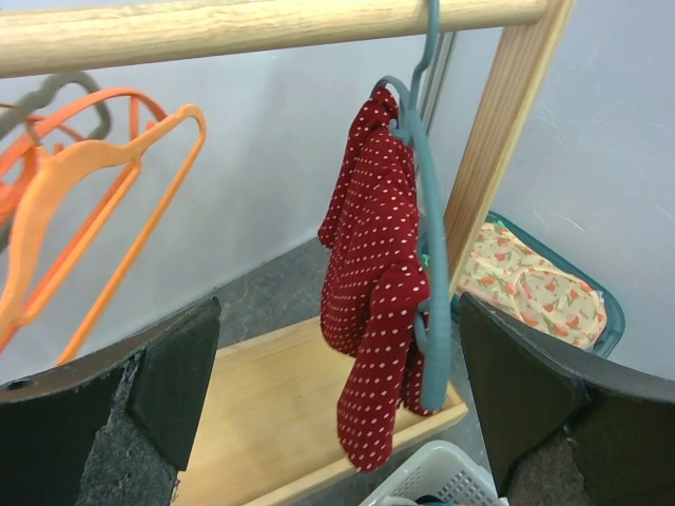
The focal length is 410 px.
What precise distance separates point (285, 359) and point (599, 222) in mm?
588

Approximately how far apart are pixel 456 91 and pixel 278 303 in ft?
1.761

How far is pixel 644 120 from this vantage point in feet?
1.938

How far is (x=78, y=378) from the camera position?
78 millimetres

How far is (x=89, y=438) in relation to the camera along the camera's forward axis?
73 mm

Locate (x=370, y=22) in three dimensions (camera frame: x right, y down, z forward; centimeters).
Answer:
(1.7, -14.5, 25.6)

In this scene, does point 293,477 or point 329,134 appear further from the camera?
point 329,134

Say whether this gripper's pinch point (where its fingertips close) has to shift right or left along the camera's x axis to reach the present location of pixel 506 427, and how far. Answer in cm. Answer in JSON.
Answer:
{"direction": "right", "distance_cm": 4.4}

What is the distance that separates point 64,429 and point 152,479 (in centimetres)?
3.8

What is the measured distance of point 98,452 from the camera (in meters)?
0.076

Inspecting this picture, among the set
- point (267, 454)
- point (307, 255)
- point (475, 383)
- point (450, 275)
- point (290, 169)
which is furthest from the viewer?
point (307, 255)

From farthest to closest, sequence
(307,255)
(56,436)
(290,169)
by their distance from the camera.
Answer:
(307,255) > (290,169) > (56,436)

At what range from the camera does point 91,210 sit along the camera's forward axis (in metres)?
0.537

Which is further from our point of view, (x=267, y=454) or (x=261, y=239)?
(x=261, y=239)

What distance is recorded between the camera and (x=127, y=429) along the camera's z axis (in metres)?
0.086

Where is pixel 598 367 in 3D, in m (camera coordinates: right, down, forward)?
(0.051, 0.023, 0.083)

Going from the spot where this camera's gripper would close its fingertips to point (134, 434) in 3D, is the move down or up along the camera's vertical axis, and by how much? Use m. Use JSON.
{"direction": "down", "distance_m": 0.021}

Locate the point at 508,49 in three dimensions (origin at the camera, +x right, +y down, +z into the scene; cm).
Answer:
(13.5, -16.9, 33.6)

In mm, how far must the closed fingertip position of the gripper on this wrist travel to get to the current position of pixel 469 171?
318

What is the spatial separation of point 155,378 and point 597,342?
772mm

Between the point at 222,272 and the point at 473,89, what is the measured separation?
1.933 ft

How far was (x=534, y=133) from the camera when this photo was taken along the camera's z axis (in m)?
0.728

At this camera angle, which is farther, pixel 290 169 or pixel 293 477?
pixel 290 169

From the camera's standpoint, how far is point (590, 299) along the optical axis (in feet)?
2.347

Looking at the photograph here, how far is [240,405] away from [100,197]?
14.20 inches

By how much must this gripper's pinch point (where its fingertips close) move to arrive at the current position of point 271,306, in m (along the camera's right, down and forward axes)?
(-0.132, 0.077, 0.617)

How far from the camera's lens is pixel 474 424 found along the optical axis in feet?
2.149
